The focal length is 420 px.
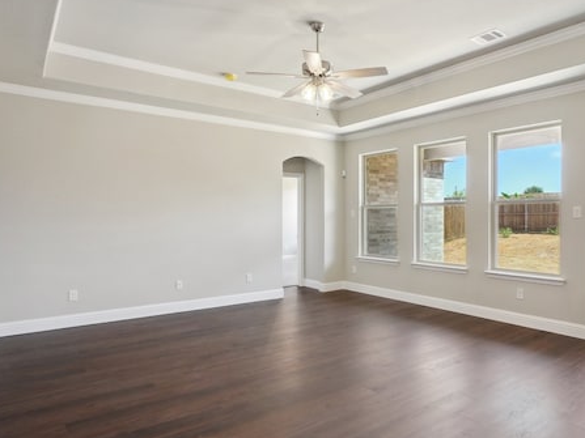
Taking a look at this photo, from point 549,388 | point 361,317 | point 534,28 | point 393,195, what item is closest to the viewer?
point 549,388

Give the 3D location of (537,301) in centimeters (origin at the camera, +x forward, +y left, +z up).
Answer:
(464, -283, -95)

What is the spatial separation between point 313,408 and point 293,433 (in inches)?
13.7

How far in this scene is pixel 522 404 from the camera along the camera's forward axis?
2.80m

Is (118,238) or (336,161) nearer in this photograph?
(118,238)

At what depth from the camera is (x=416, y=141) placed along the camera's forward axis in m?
6.14

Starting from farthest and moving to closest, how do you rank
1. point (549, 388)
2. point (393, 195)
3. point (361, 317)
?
point (393, 195), point (361, 317), point (549, 388)

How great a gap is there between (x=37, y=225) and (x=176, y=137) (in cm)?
192

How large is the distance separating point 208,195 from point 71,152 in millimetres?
1729

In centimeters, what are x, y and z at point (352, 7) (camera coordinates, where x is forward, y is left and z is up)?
(351, -51, 178)

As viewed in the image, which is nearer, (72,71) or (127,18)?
(127,18)

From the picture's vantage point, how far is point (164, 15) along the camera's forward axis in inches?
148

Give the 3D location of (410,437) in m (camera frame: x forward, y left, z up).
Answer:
(2.45, -0.70, -1.29)

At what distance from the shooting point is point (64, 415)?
2.92 meters

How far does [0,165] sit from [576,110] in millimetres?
6201

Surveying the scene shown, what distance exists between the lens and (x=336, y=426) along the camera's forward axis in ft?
8.57

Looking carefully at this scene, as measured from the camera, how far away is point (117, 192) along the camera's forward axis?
5.42 metres

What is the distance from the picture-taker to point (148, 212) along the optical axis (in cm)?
563

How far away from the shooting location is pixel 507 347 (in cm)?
404

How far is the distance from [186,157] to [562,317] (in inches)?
198

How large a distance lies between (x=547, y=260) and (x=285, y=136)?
4.13 metres

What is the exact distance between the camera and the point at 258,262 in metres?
6.51

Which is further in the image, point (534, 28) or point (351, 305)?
point (351, 305)
